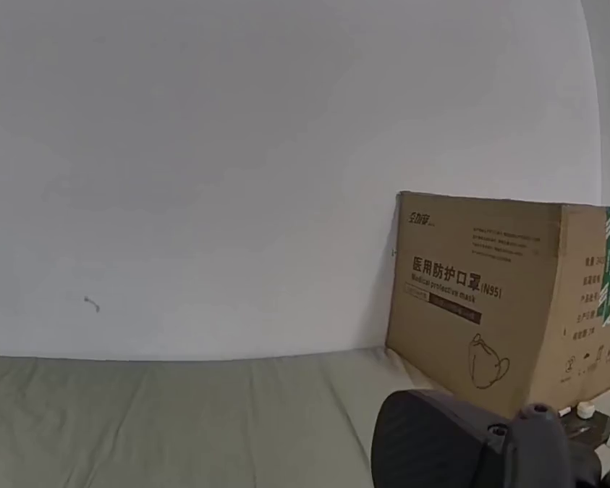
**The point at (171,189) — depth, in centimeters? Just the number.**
105.0

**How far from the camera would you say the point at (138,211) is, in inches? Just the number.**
40.3

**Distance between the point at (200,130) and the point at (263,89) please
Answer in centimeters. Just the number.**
22.1

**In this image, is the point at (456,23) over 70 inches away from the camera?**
No

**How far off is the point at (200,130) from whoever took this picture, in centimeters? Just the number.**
106.0

